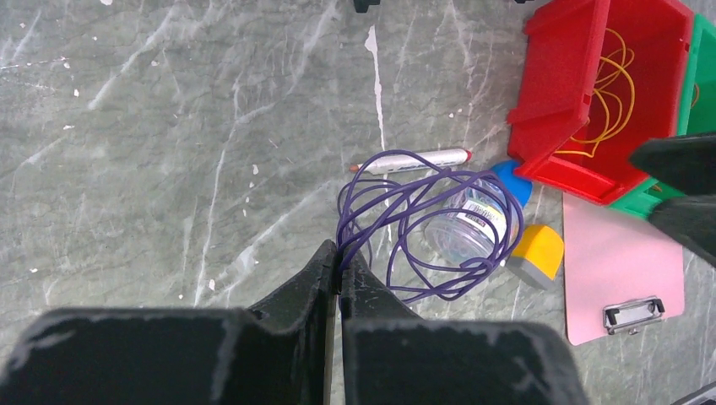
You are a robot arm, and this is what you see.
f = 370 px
Prompt: Depth of the spot at pixel x=357, y=266 from the viewer? Roughly is fine. Say it as you would aloud.
Response: eleven centimetres

Prompt: From the camera's point of view, is the spot at pixel x=546, y=93 more than 76 centimetres away?
Response: no

Prompt: From this vantage point, how far off is the spot at pixel x=697, y=305? Roughly is fine. Say it as you would aloud.
Response: forty-eight centimetres

Prompt: I want to know how far the spot at pixel x=249, y=358 is from the camera. Roughly is fine. Say it as you would aloud.
Response: four centimetres

Prompt: Determine whether the spot at pixel x=301, y=83 is positioned at a distance of less than 10 centimetres from the camera.
Response: no

Prompt: Which is nearest the camera out of the spot at pixel x=444, y=44 and the spot at pixel x=398, y=326?
Response: the spot at pixel x=398, y=326

